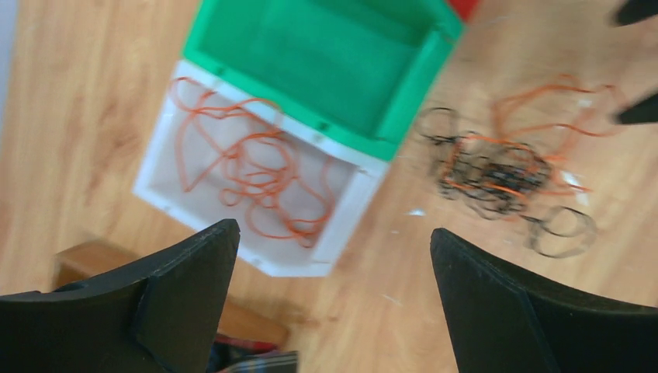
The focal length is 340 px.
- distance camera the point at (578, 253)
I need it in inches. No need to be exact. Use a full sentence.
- The range from the camera to the point at (578, 253) is 12 in.
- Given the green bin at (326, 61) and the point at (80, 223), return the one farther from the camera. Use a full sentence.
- From the camera's viewpoint, the farther of the green bin at (326, 61) and the point at (80, 223) is the point at (80, 223).
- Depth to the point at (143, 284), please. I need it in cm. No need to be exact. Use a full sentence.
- From where the picture was taken, the point at (143, 284) is about 8 cm away.
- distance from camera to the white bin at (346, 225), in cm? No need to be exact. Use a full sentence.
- From where the picture was taken, the white bin at (346, 225) is about 30 cm away.
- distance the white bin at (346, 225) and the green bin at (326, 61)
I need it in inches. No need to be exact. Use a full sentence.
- The 3D distance between the white bin at (346, 225) and the green bin at (326, 61) comes to 6 in.
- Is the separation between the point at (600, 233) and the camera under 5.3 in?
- no
